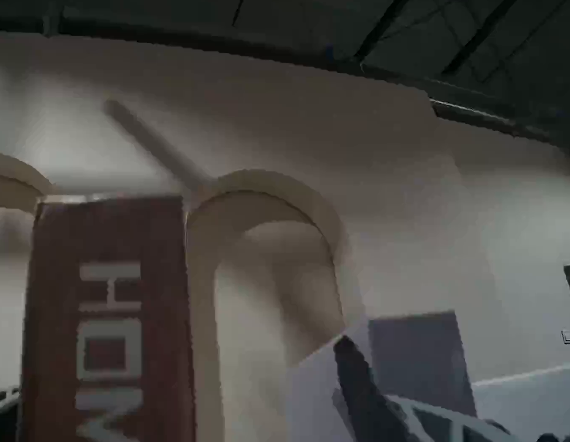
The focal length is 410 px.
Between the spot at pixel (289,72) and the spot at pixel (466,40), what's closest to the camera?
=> The spot at pixel (289,72)
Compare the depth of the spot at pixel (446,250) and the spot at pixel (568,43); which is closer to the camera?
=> The spot at pixel (446,250)
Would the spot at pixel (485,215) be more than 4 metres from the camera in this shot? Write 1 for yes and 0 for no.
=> 0
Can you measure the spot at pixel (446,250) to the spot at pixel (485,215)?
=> 0.79 metres
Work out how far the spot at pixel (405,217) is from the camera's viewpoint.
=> 2.24 metres
